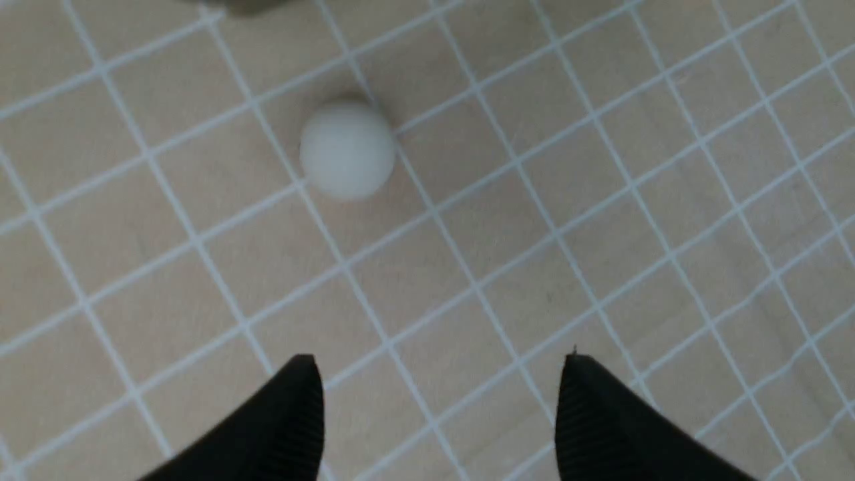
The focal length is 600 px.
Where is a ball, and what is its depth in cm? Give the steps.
Position in the image: (349, 139)
Endpoints: (347, 101), (347, 200)
Size in the image = 200 - 101 = 99 px
Real size ≈ 4.0 cm
Depth = focal length × real size / size in the image = 600 × 4.0 / 99 = 24.2 cm
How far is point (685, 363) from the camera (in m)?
0.299
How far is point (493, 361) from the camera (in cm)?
27.7
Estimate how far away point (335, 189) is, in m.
0.241
